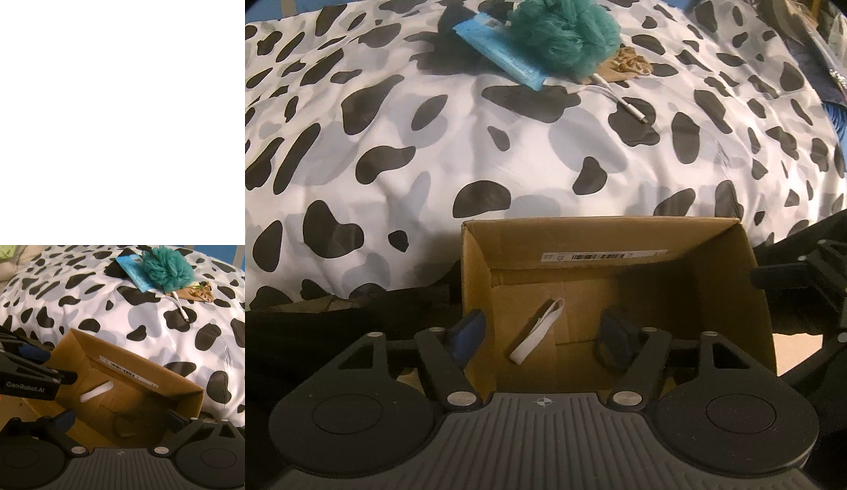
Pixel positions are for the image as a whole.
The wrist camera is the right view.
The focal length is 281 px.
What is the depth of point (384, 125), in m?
0.225
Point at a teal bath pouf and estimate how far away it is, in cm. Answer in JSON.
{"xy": [565, 34], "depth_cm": 22.9}
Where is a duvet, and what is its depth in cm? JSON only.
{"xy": [395, 158], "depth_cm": 21.9}
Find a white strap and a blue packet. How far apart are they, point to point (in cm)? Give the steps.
White strap: pixel (539, 332), depth ≈ 31.8 cm
Blue packet: pixel (501, 52), depth ≈ 25.3 cm
Difference in the image plane ≈ 31.9 cm
Depth difference = 31.8 - 25.3 = 6.5 cm
Distance = sqrt(difference in the image plane^2 + depth difference^2) = sqrt(31.9^2 + 6.5^2) = 32.6 cm
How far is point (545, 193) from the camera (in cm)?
24.6
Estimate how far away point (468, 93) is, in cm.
25.9
